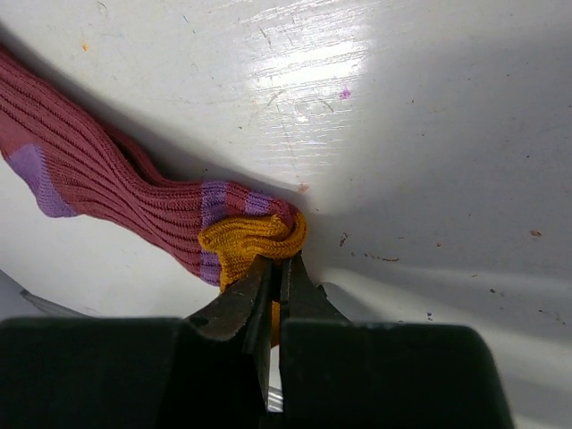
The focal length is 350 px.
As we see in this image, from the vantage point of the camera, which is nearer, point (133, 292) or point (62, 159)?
point (62, 159)

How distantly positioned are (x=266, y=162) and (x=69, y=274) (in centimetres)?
35.2

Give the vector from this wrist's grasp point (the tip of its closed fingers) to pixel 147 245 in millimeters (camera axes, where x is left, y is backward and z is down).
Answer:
(88, -75, 2)

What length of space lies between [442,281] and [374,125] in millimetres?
68

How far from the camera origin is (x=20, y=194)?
26.2 cm

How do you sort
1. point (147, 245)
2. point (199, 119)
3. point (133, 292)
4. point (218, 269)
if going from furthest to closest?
point (133, 292)
point (147, 245)
point (218, 269)
point (199, 119)

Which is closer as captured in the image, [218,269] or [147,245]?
[218,269]

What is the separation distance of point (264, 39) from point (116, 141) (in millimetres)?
87

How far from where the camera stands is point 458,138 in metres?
0.090

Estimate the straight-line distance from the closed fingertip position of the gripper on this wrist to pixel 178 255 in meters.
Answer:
0.052

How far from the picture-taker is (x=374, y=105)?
9.3 centimetres

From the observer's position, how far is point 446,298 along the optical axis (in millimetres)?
136

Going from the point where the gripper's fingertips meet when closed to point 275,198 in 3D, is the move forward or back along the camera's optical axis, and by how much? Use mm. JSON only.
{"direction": "back", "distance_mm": 18}

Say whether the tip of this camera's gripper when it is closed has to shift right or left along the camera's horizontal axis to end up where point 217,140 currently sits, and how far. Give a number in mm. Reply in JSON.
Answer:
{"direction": "left", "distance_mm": 22}

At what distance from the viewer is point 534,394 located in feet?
0.510

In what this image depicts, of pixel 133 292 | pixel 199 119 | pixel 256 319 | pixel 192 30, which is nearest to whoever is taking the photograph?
pixel 256 319

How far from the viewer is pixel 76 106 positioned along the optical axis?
14.5 centimetres

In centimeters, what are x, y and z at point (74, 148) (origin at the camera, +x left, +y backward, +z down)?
(9.7, -15.4, -2.8)

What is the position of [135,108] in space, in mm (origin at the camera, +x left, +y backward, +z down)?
(61, -136, -40)

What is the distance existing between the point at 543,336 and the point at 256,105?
131mm

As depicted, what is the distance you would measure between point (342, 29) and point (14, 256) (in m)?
0.514

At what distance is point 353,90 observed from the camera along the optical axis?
93mm

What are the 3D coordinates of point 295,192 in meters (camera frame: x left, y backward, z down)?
(-0.001, -0.131, -0.007)

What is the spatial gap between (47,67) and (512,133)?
167 millimetres

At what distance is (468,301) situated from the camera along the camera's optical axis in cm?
13.2

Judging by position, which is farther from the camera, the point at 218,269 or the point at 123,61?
the point at 218,269

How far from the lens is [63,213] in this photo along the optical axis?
19.3 cm
